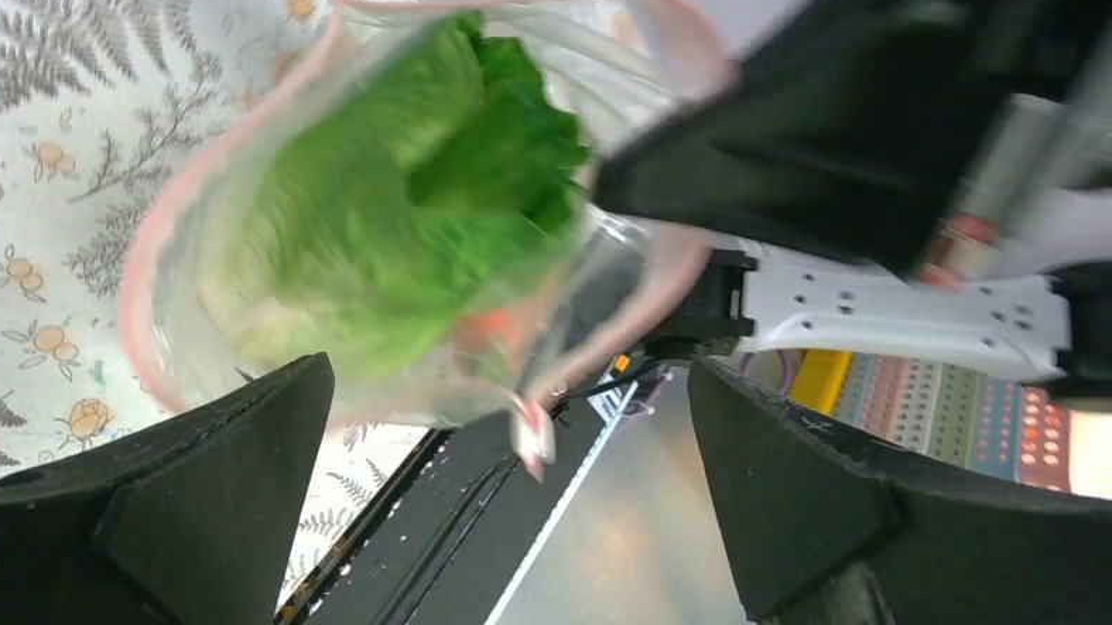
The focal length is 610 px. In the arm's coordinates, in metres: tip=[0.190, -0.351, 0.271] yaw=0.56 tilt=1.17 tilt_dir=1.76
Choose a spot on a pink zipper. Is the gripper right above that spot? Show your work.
Pink zipper: pixel (531, 434)
Spot straight below the gripper: (214, 378)
Error right in the picture ≈ 0.032 m
Error up in the picture ≈ -0.019 m
Picture right, in the arm's axes = (cos(yaw), sin(yaw)) = (cos(0.56), sin(0.56)) = (0.847, 0.531)
Picture up, in the arm's axes = (-sin(yaw), cos(yaw)) = (-0.531, 0.847)
Move = error right × picture right + error up × picture up = 0.032 × (0.847, 0.531) + (-0.019) × (-0.531, 0.847) = (0.037, 0.001) m
Target = tip + move = (0.190, -0.351) + (0.037, 0.001) = (0.227, -0.350) m
Length of the move = √(0.037² + 0.001²) = 0.037 m
Lined up (within 0.02 m)? 0.037 ≥ 0.02, so no
